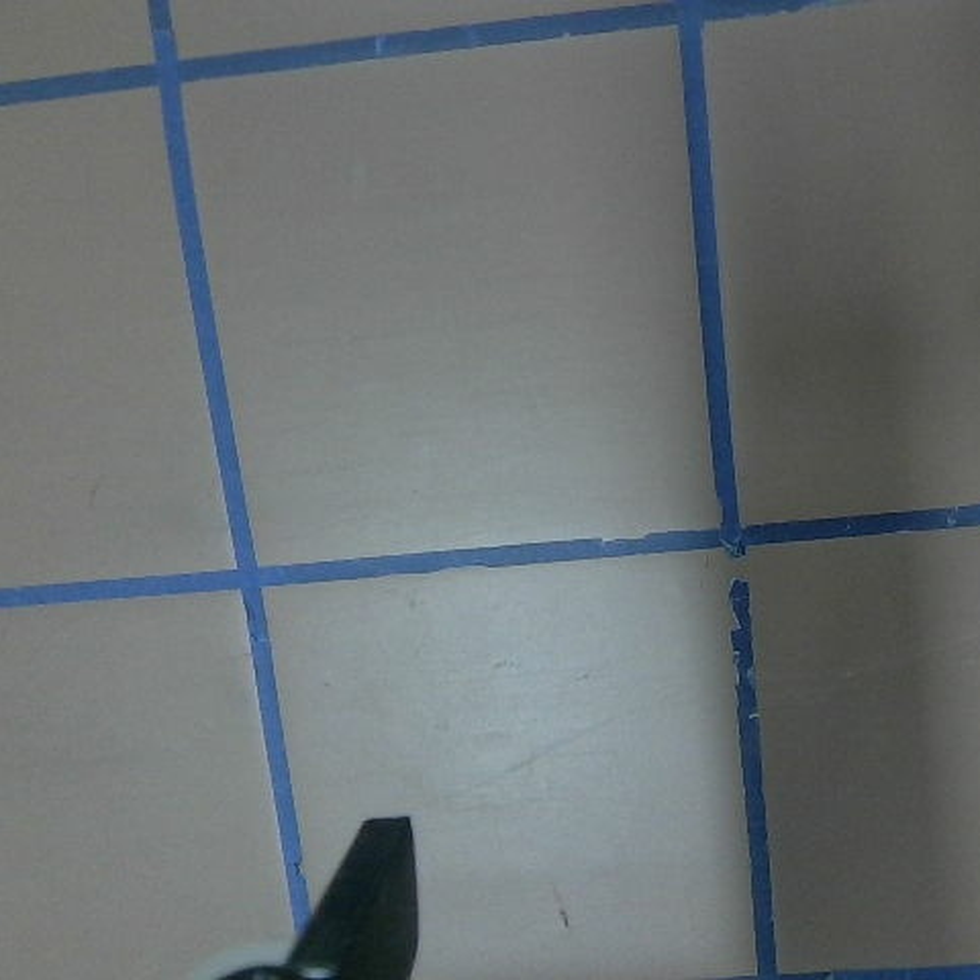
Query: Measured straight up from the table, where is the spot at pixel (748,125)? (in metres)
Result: 0.000
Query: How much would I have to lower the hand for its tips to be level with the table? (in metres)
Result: 0.299
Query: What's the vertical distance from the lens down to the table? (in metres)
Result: 0.448
